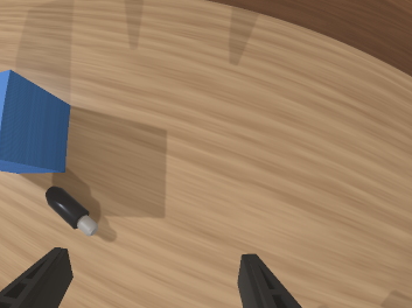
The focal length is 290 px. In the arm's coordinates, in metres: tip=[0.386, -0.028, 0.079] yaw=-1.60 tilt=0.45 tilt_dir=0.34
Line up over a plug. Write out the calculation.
Plug: pixel (70, 210)
Where the gripper would land: (190, 238)
Gap right in the image ≈ -0.086 m
Gap up in the image ≈ 0.018 m
Image right, in the arm's axes = (cos(yaw), sin(yaw)) = (cos(-1.60), sin(-1.60)) = (-0.029, -1.000)
Image up, in the arm's axes = (-sin(yaw), cos(yaw)) = (1.000, -0.029)
Move = gap right * image right + gap up * image up = -0.086 * (-0.029, -1.000) + 0.018 * (1.000, -0.029) = (0.020, 0.085) m
Goal = tip + move = (0.386, -0.028) + (0.020, 0.085) = (0.406, 0.057) m
Distance to move = sqrt(0.020^2 + 0.085^2) = 0.087 m
Lined up before moving (within 0.02 m)? 0.087 >= 0.02, so no
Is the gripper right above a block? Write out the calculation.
Block: pixel (9, 126)
Where the gripper would land: (190, 238)
Gap right in the image ≈ -0.103 m
Gap up in the image ≈ 0.069 m
Image right, in the arm's axes = (cos(yaw), sin(yaw)) = (cos(-1.60), sin(-1.60)) = (-0.029, -1.000)
Image up, in the arm's axes = (-sin(yaw), cos(yaw)) = (1.000, -0.029)
Move = gap right * image right + gap up * image up = -0.103 * (-0.029, -1.000) + 0.069 * (1.000, -0.029) = (0.072, 0.101) m
Goal = tip + move = (0.386, -0.028) + (0.072, 0.101) = (0.458, 0.073) m
Distance to move = sqrt(0.072^2 + 0.101^2) = 0.124 m
Lined up (within 0.02 m)? 0.124 >= 0.02, so no
